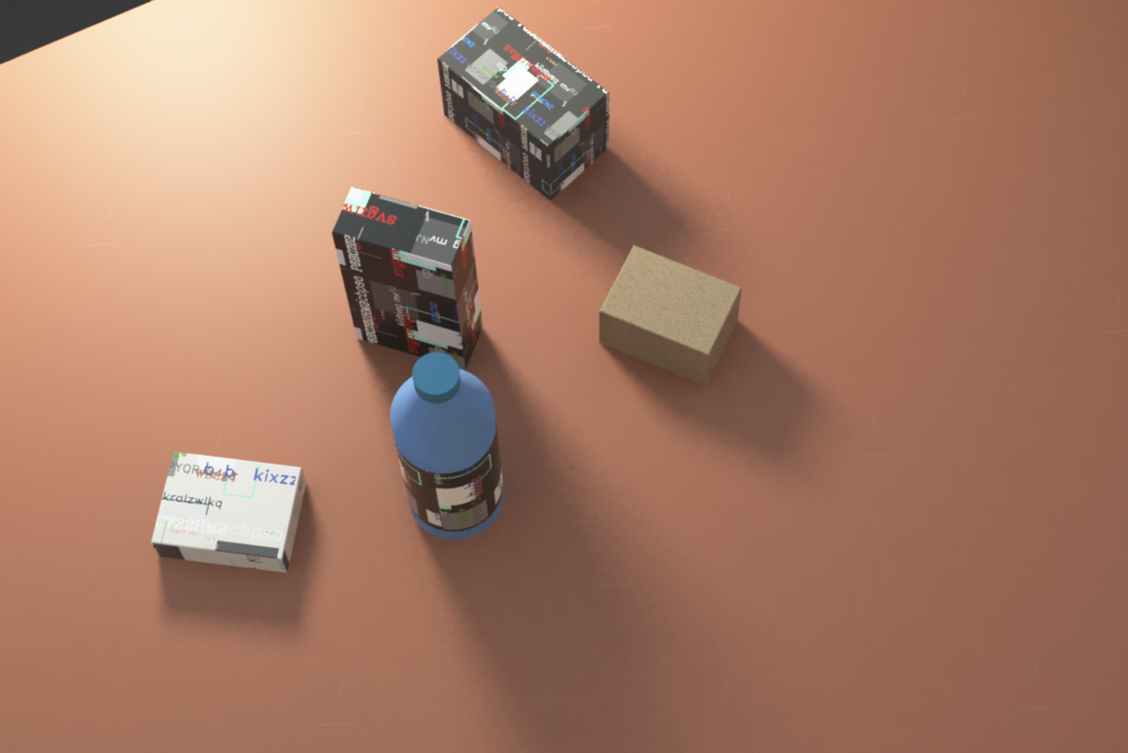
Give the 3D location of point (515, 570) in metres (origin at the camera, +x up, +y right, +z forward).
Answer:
(-0.137, -0.035, 1.445)

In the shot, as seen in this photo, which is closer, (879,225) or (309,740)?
(309,740)

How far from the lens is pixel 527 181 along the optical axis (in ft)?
5.197

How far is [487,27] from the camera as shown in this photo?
1558mm

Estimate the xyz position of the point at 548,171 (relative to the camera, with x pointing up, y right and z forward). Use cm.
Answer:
(15.4, -1.2, 154.0)

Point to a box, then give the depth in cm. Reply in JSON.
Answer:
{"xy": [524, 102], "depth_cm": 152.7}

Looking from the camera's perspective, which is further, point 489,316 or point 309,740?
point 489,316

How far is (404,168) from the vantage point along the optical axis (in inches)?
62.77

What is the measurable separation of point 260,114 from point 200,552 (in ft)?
1.247

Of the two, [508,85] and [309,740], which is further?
[508,85]

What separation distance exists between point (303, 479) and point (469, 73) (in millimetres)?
331

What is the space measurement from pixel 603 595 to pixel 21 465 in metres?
0.435

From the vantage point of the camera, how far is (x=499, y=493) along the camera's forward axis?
1440 mm

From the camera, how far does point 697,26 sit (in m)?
1.649

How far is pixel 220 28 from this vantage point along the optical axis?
1.657 m

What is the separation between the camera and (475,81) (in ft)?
5.040

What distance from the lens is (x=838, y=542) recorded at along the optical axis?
1.450 meters

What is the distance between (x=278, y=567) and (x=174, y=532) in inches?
3.02
